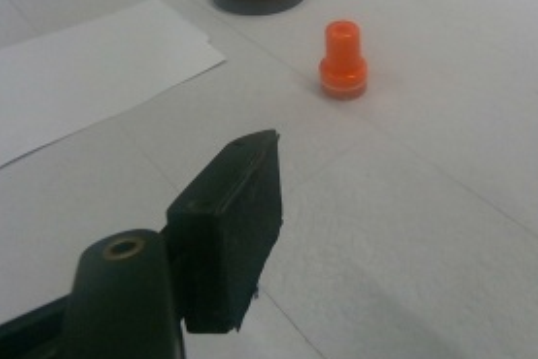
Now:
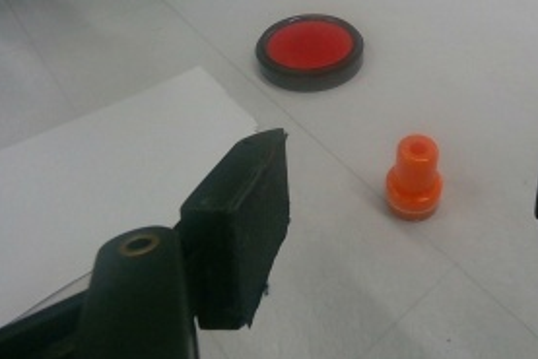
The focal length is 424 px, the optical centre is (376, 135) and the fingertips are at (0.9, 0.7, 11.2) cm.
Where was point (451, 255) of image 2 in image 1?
[376, 122]
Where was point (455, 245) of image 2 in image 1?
[379, 116]
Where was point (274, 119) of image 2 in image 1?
[225, 35]
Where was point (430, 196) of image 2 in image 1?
[356, 75]
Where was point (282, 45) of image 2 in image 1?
out of view
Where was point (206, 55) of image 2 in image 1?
out of view
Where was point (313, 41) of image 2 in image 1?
out of view
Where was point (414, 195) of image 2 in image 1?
[342, 73]
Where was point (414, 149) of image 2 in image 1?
[338, 29]
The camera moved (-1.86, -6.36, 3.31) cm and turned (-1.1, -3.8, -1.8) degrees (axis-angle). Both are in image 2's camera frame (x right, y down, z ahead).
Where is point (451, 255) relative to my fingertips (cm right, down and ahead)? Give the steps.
Match in image 1: (376, 122)
Lens distortion: small
Without the rotation = (376, 122) rotated by (1.1, 3.8, 1.8) degrees = (405, 114)
Disparity in y = 114 - 255 = -141 px
Pixels from centre = 114 - 135 = -21 px
Depth = (focal length * move down - pixels from centre * move ahead) / disparity = (424 * (-6.36) - (-21) * 3.31) / (-141) = (-2696.64 - (-69.51)) / (-141) = -2627.13 / (-141) = 18.6 cm
Right of the camera = (x - centre x) * depth / focal length = (451 - 376) * 18.6 / 424 = 3.3 cm
Down from the camera = (y - centre y) * depth / focal length = (255 - 135) * 18.6 / 424 = 5.3 cm
From the fingertips = (right, down, depth) - fingertips = (3.3, 5.3, 18.6) - (0.9, 0.7, 11.2) = (2.4, 4.6, 7.4) cm
Between the fingers? no
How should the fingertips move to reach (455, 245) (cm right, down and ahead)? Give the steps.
Match in image 1: (379, 116)
Lens distortion: small
Without the rotation = (379, 116) rotated by (1.1, 3.8, 1.8) degrees = (408, 108)
Disparity in y = 108 - 245 = -137 px
Pixels from centre = 108 - 135 = -27 px
Depth = (focal length * move down - pixels from centre * move ahead) / disparity = (424 * (-6.36) - (-27) * 3.31) / (-137) = (-2696.64 - (-89.37)) / (-137) = -2607.27 / (-137) = 19.0 cm
Right of the camera = (x - centre x) * depth / focal length = (455 - 376) * 19.0 / 424 = 3.5 cm
Down from the camera = (y - centre y) * depth / focal length = (245 - 135) * 19.0 / 424 = 4.9 cm
From the fingertips = (right, down, depth) - fingertips = (3.5, 4.9, 19.0) - (0.9, 0.7, 11.2) = (2.6, 4.2, 7.8) cm
Between the fingers? no
